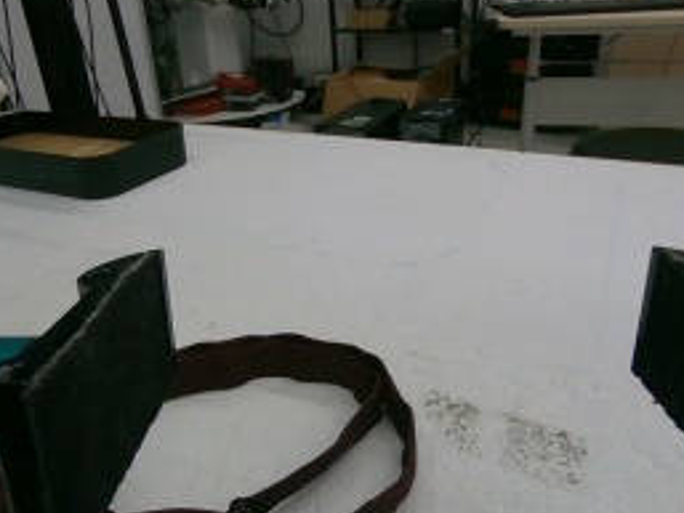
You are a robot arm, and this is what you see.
Is distance camera to the spot at x=493, y=184 smaller than 92 centimetres? (Y/N)
Y.

Check whether the spot at x=349, y=184 lies at a greater depth than the spot at x=477, y=1. (Y/N)
N.

Which would the camera see as farther away: the spot at x=336, y=463 or the spot at x=411, y=283?
The spot at x=411, y=283.

which of the spot at x=344, y=320 and the spot at x=320, y=51 does the camera see from farther away
The spot at x=320, y=51.

How far are the spot at x=336, y=463 and the spot at x=344, y=320 from each other?
7.8 centimetres.

The spot at x=411, y=283 to the spot at x=320, y=51, how far?
341.9 centimetres.

